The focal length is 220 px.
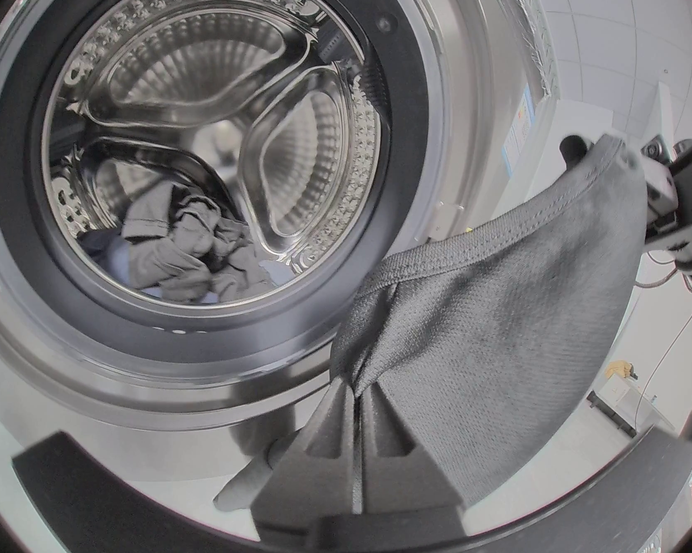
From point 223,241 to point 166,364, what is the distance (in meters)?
0.173

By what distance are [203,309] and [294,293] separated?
0.095 meters

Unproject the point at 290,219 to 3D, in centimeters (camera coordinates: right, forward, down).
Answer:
(-11.6, 43.2, -11.9)

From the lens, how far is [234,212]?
1.153ft

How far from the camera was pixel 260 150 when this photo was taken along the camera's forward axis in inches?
12.38

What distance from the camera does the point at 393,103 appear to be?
0.139 metres

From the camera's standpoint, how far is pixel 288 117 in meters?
0.315

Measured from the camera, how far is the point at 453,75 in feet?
0.380

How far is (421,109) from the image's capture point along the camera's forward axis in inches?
4.92

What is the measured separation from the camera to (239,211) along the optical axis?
35.5cm

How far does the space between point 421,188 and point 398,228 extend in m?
0.038

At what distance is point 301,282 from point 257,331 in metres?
0.070

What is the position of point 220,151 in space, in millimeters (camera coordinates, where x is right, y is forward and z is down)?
(-200, 278, -193)

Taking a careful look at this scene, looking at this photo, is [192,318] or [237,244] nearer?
[192,318]

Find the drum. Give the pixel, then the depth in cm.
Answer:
(203, 93), 21.7 cm

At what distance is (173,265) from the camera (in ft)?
0.605

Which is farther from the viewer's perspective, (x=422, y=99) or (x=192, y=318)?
(x=192, y=318)

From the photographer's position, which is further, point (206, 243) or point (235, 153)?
point (235, 153)
